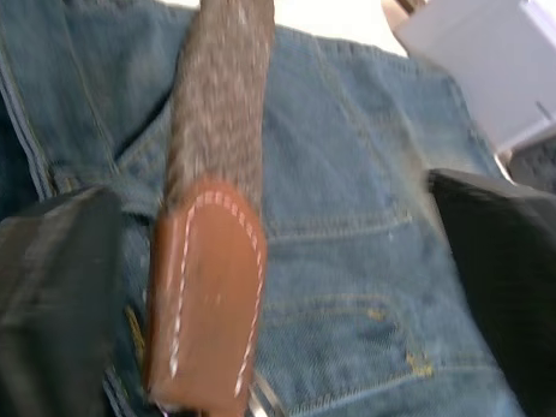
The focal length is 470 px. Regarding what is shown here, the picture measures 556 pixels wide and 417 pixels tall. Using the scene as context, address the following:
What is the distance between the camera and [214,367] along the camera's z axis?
0.289 ft

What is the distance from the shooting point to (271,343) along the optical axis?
18.1 cm

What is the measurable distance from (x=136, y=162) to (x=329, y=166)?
14.1 centimetres

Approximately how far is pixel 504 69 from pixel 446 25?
0.250 feet

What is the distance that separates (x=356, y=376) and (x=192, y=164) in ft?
0.477

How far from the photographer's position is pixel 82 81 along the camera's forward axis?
175mm

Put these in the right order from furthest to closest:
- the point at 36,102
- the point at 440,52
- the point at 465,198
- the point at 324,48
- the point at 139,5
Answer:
1. the point at 440,52
2. the point at 324,48
3. the point at 139,5
4. the point at 36,102
5. the point at 465,198

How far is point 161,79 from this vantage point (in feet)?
0.701

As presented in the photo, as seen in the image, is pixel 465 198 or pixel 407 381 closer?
pixel 465 198

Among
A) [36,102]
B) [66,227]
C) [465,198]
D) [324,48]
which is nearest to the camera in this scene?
[66,227]

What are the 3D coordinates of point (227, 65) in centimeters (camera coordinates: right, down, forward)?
(-1.1, -3.2, 10.4)

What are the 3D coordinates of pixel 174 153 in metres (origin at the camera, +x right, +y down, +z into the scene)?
(-0.019, -0.010, 0.087)

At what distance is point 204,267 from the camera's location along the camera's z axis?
8.4 centimetres

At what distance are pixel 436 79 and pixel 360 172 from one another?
0.246 meters

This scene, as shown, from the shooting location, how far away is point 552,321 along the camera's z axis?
0.230ft

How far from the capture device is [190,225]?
0.265 feet

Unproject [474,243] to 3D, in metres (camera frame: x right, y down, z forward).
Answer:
(0.035, 0.006, 0.089)

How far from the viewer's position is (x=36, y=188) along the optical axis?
135mm

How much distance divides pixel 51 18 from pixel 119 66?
3.7 cm

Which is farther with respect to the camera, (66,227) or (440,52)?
(440,52)

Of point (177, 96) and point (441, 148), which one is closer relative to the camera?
point (177, 96)

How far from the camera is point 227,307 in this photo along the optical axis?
0.089 meters

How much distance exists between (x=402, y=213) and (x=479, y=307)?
0.232 meters
